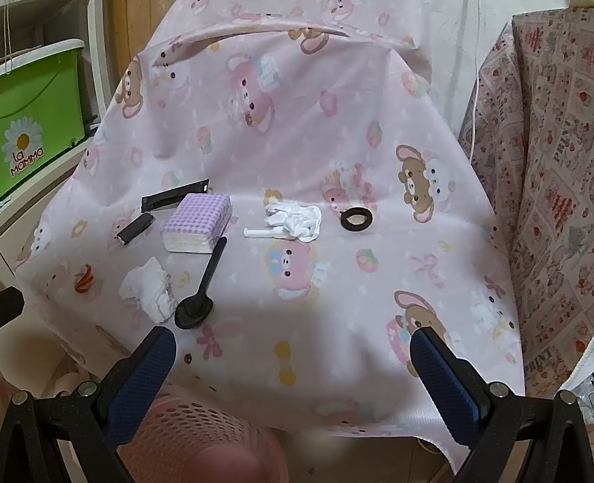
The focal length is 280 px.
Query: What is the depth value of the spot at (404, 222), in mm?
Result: 310
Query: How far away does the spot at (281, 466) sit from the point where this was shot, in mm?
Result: 270
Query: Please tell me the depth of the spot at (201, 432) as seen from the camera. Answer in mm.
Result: 403
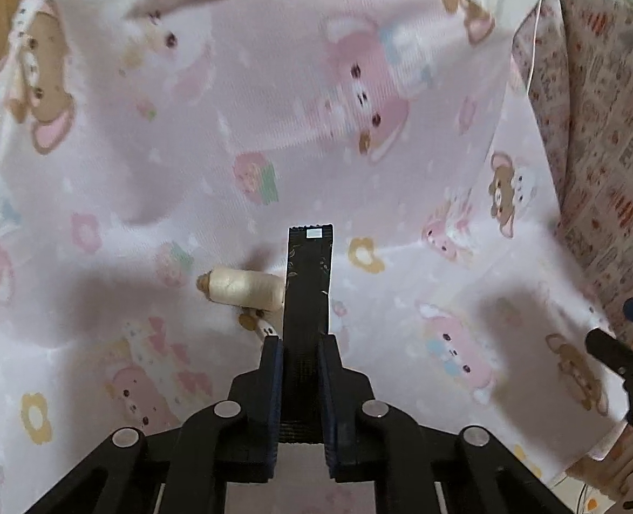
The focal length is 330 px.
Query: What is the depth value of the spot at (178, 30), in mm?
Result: 120
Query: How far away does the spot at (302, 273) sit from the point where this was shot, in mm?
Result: 148
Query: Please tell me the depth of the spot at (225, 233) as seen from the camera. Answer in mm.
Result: 205
